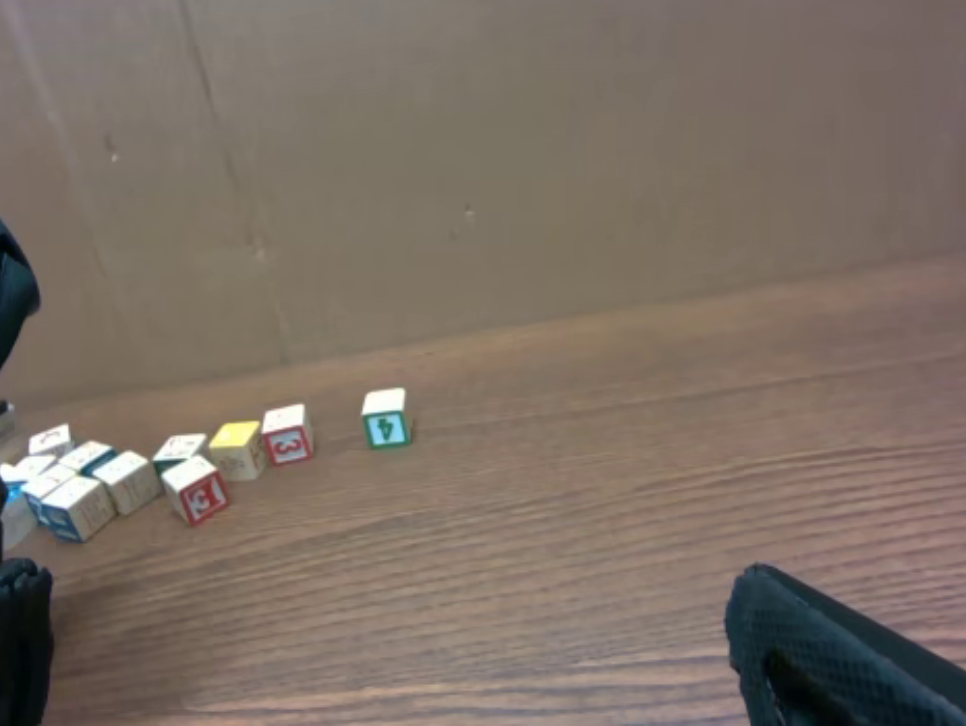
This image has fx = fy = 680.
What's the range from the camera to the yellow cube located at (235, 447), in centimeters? 47.0 cm
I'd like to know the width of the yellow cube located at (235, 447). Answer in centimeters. 3.7 cm
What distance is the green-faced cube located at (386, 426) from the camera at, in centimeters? 47.8 cm
